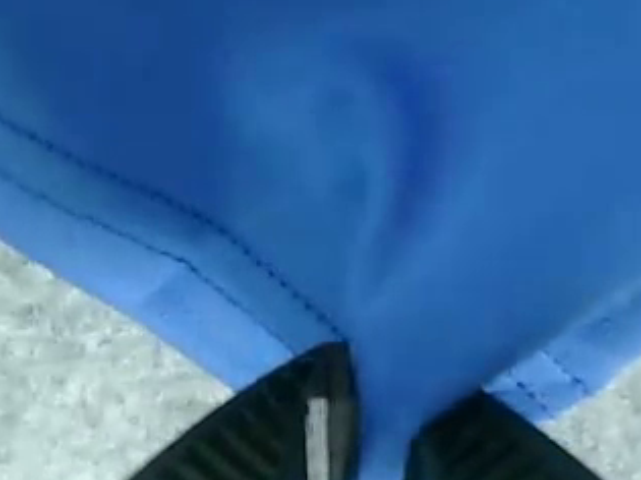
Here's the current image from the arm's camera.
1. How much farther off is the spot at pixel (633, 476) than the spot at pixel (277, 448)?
6.1 centimeters.
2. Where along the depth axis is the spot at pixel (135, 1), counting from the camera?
12.8 centimeters.
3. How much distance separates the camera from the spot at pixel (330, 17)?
12.6 centimeters.
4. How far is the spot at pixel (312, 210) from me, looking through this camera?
13.7 centimeters.
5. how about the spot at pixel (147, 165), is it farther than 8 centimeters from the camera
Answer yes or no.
Yes.
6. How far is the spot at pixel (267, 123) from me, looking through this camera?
13.3 centimeters.
